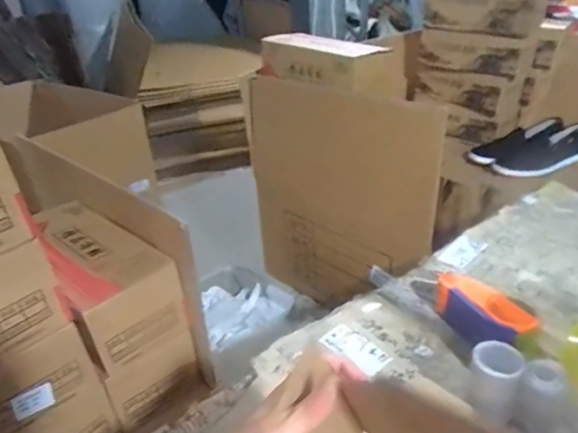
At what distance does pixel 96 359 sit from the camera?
57.0 centimetres

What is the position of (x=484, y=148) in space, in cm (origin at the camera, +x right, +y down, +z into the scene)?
(57.1, -19.6, 142.4)

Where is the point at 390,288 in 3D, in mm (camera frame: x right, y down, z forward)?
(176, 125, 830)

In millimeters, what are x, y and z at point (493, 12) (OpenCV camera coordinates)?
(579, -575, 1406)

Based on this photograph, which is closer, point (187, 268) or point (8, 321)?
point (8, 321)

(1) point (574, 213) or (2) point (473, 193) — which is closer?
(1) point (574, 213)

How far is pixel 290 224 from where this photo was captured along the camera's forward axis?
50.20 inches

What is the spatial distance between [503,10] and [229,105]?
167.1cm

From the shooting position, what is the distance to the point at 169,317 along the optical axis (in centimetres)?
63.4

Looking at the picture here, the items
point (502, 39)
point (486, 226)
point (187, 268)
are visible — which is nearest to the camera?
point (187, 268)

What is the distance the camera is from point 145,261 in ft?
2.004

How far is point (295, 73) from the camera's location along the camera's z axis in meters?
1.161

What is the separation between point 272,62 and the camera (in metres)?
1.203

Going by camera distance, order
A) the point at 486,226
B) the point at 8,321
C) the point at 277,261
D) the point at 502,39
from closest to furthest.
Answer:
1. the point at 8,321
2. the point at 486,226
3. the point at 277,261
4. the point at 502,39

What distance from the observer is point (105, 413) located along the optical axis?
1.987 ft

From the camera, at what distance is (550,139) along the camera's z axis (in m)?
1.389

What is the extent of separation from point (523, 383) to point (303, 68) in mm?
851

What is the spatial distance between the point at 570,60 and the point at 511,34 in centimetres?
26.6

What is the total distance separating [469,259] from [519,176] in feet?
1.863

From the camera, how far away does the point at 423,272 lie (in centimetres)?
86.9

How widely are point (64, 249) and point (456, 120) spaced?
1.299 meters

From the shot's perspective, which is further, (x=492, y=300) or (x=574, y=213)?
(x=574, y=213)

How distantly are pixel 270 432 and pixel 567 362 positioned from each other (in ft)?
1.509
